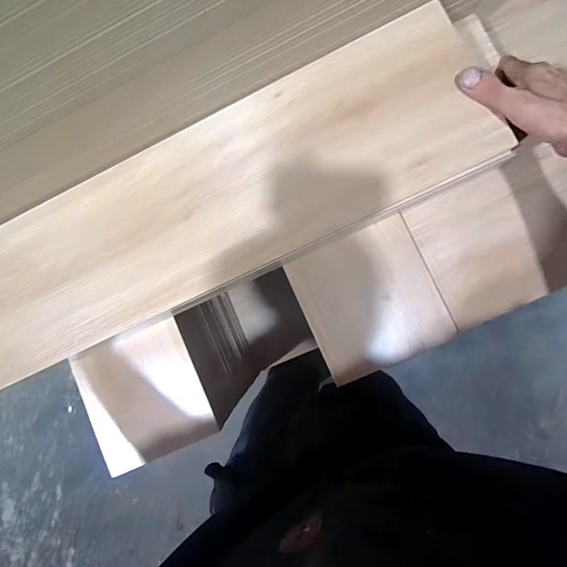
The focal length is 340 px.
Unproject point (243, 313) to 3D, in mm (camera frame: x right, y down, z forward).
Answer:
(-101, 72, 856)

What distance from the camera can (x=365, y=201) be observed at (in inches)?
13.88

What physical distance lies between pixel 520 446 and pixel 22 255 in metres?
1.620

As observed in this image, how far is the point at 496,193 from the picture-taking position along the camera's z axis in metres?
0.459

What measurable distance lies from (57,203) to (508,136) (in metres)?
0.500

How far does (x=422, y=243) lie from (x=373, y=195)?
0.520 ft

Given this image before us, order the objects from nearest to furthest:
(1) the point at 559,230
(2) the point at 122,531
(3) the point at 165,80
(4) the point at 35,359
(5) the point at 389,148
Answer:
(3) the point at 165,80 < (5) the point at 389,148 < (4) the point at 35,359 < (1) the point at 559,230 < (2) the point at 122,531

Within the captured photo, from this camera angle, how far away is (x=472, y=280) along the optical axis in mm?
466

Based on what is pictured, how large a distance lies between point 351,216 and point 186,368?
315 mm

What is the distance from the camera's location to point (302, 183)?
1.185 feet

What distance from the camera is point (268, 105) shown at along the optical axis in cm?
36.5

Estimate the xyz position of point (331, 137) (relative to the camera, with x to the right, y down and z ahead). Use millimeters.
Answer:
(51, -156, 358)

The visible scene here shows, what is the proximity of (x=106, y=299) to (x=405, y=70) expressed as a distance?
0.410 metres

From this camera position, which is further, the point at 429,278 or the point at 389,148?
the point at 429,278

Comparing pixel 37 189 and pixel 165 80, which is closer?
pixel 165 80

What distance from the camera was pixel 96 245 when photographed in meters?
0.391

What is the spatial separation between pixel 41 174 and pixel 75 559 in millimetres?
1708

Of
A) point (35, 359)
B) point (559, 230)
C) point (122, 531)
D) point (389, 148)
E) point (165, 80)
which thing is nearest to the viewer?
point (165, 80)

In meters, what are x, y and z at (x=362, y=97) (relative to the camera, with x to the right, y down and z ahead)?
(0.084, -0.198, 0.357)

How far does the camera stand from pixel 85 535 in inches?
55.66

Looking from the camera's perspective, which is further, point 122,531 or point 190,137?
point 122,531

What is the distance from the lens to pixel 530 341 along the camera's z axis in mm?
1298

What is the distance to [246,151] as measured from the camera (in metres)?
0.368
